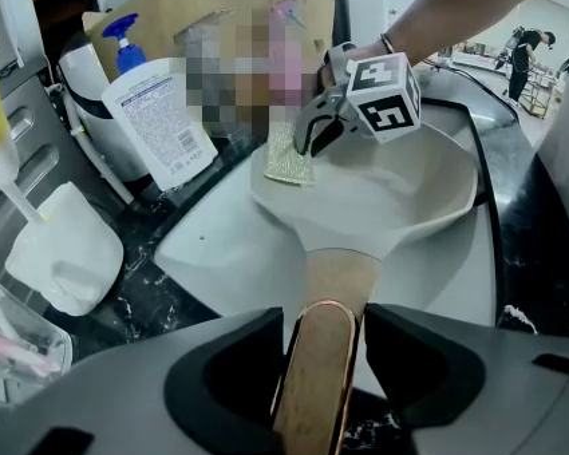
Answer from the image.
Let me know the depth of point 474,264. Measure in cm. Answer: About 11.4 cm
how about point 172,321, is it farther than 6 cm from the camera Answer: Yes
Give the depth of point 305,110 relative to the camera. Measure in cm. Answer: About 24.4 cm
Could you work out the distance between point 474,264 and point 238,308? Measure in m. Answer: About 0.186 m
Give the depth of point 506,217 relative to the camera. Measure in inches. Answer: About 4.3 in
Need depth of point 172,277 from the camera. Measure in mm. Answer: About 173 mm
